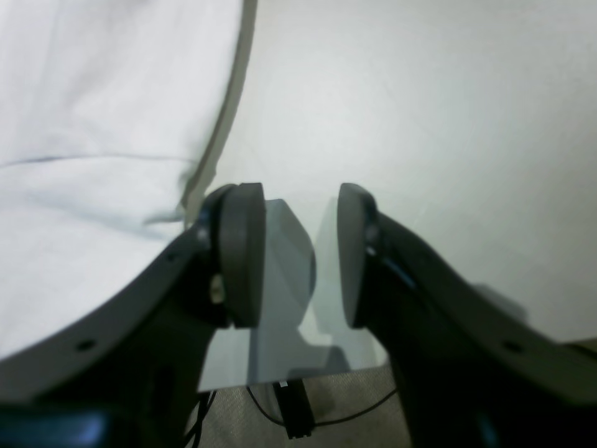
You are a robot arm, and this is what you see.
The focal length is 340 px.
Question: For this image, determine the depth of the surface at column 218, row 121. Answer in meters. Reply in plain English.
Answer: It's about 0.134 metres away.

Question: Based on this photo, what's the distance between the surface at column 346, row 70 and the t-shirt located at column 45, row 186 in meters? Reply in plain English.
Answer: Roughly 0.127 metres in a straight line.

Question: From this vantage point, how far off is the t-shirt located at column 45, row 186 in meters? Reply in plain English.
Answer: The depth is 0.142 metres.

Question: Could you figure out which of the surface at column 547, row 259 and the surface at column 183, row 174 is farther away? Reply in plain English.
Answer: the surface at column 183, row 174

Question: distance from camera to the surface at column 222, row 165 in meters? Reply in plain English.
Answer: 0.134 metres or so.

